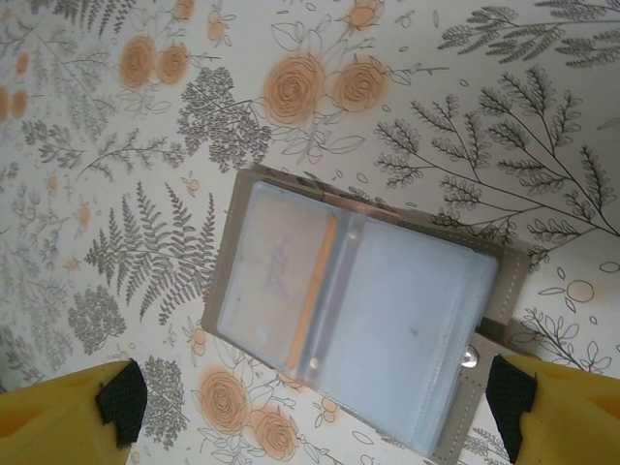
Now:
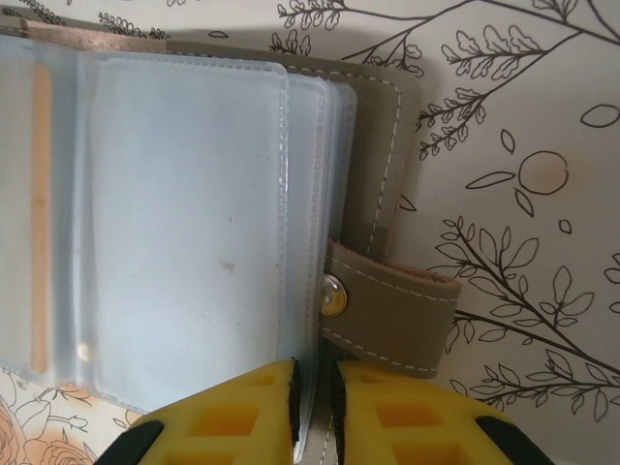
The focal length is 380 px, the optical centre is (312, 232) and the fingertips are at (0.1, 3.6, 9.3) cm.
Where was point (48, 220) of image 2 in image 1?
[317, 289]
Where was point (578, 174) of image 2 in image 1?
[599, 294]
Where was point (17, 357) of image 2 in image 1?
[278, 359]
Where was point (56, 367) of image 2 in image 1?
[298, 368]
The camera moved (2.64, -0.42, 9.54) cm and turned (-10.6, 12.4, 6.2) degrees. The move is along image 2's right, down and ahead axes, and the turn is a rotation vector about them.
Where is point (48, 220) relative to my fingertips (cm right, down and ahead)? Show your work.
In image 1: (317, 289)
Lens distortion: small
With the camera's turn undone = (317, 289) rotated by (10.6, -12.4, -6.2) degrees = (236, 222)
Parallax in x = 236 − 48 = 188 px
Pixels from centre = 236 − 312 = -76 px
Depth = (focal length × move right − pixels from centre × move ahead) / parallax = (380 × 2.64 − (-76) × 9.54) / 188 = (1003.2 − (-725.04)) / 188 = 1728.24 / 188 = 9.2 cm
Right of the camera = (x − centre x) × depth / focal length = (48 − 312) × 9.2 / 380 = -6.4 cm
Down from the camera = (y − centre y) × depth / focal length = (220 − 232) × 9.2 / 380 = -0.3 cm
Offset = (right, down, depth) − fingertips = (-6.4, -0.3, 9.2) − (0.1, 3.6, 9.3) = (-6.5, -3.9, -0.1) cm
Between the fingers? no
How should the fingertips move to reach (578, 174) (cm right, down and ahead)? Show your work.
In image 1: (599, 294)
Lens distortion: small
With the camera's turn undone = (599, 294) rotated by (10.6, -12.4, -6.2) degrees = (486, 197)
Parallax in x = 486 − 578 = -92 px
Pixels from centre = 486 − 312 = 174 px
Depth = (focal length × move right − pixels from centre × move ahead) / parallax = (380 × 2.64 − 174 × 9.54) / (-92) = (1003.2 − 1659.96) / (-92) = -656.76 / (-92) = 7.1 cm
Right of the camera = (x − centre x) × depth / focal length = (578 − 312) × 7.1 / 380 = 5.0 cm
Down from the camera = (y − centre y) × depth / focal length = (174 − 232) × 7.1 / 380 = -1.1 cm
Offset = (right, down, depth) − fingertips = (5.0, -1.1, 7.1) − (0.1, 3.6, 9.3) = (4.9, -4.7, -2.2) cm
Between the fingers? no
